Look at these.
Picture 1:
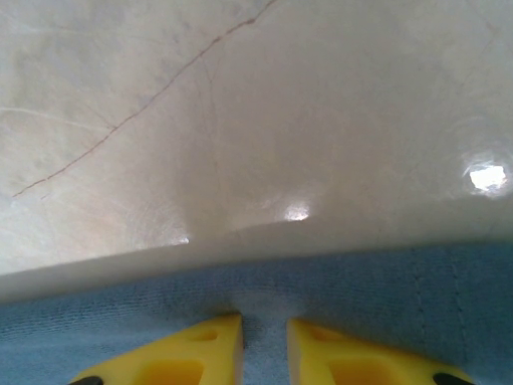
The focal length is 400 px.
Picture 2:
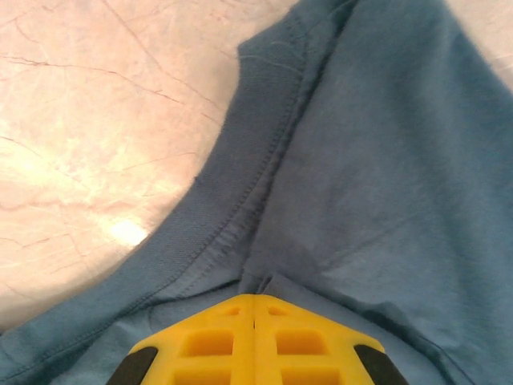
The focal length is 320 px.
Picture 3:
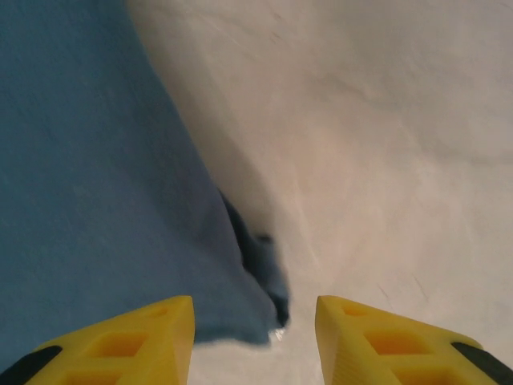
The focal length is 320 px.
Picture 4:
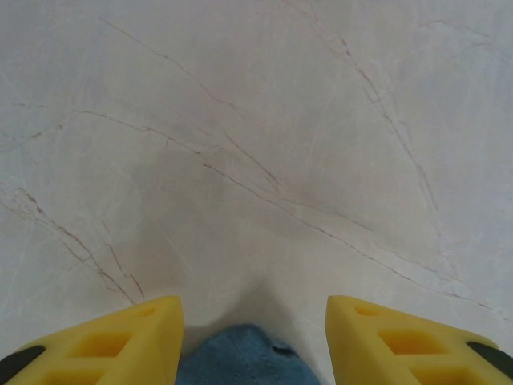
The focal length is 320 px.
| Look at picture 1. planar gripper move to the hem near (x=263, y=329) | Left 0.0 cm, then up 0.8 cm. |
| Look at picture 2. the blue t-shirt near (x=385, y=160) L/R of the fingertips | Right. |
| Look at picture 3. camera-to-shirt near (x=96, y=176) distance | 13.3 cm. |
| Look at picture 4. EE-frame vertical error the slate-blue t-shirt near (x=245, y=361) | Down 2.7 cm. |
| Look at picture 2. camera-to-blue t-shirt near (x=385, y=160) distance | 10.3 cm. |
